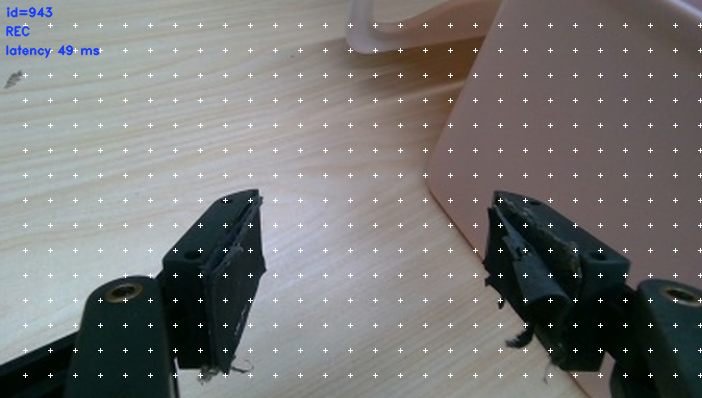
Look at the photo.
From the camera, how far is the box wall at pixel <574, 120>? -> Around 12.5 cm.
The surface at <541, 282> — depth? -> Around 7.4 cm.
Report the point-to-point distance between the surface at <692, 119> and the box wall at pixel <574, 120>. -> Around 3.1 cm.
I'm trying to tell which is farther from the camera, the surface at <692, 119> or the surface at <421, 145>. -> The surface at <421, 145>.
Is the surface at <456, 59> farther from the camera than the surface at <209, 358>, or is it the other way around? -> The surface at <456, 59>.
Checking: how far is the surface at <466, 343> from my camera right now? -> Around 16.4 cm.
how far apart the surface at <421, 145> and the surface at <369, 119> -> Around 3.7 cm.
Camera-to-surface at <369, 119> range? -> Around 24.1 cm.
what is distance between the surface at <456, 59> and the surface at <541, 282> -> Around 26.5 cm.
